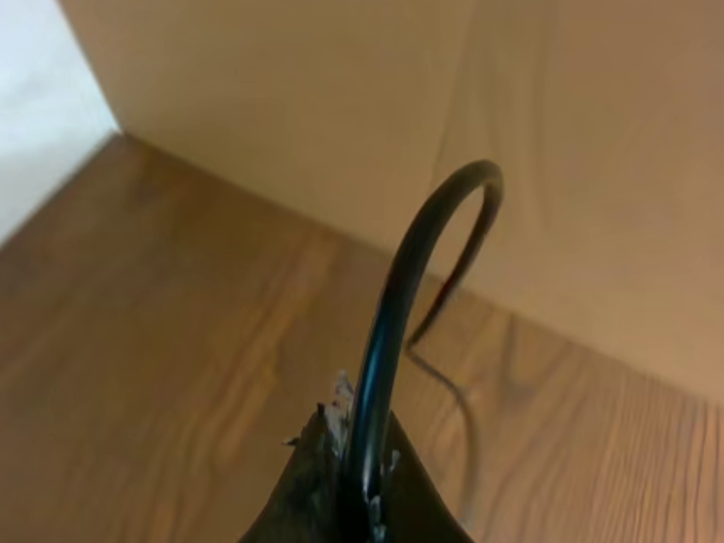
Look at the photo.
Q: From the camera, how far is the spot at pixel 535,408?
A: 54.0 cm
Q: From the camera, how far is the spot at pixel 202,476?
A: 49.0 cm
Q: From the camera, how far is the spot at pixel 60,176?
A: 63.2 cm
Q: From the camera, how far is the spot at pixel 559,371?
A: 56.0 cm
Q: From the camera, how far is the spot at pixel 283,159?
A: 56.6 cm
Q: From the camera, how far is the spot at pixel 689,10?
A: 28.6 cm
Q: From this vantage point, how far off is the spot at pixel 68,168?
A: 63.8 cm
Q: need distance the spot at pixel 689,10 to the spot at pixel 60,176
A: 63.0 cm
